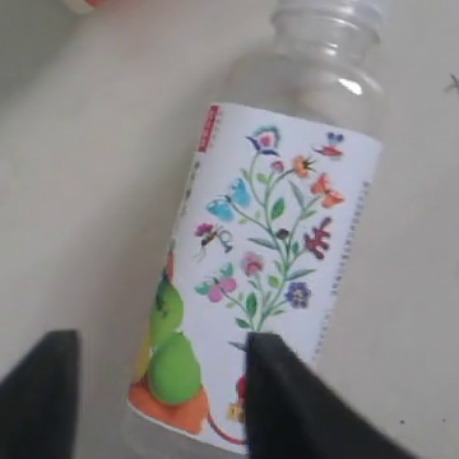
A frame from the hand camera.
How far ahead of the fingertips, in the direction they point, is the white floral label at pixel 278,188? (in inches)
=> Roughly 3.7 in.
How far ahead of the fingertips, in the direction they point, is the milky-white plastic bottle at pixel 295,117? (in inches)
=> Roughly 4.0 in.
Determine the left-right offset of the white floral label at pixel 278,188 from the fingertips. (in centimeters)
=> Right: 3.7 cm.
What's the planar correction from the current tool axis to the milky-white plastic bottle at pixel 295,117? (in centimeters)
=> Right: 4.2 cm, up: 2.8 cm.
